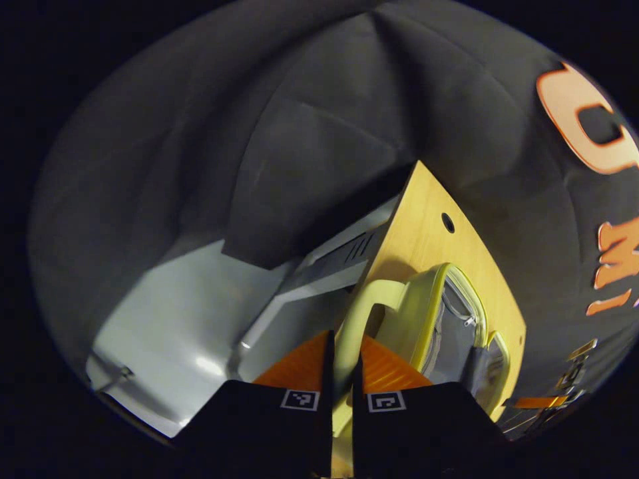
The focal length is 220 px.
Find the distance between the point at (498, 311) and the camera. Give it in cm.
42.7 cm.

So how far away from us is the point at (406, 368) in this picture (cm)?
8.0 cm.

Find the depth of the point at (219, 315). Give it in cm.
80.8 cm.

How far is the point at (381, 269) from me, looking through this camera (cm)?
24.0 cm.

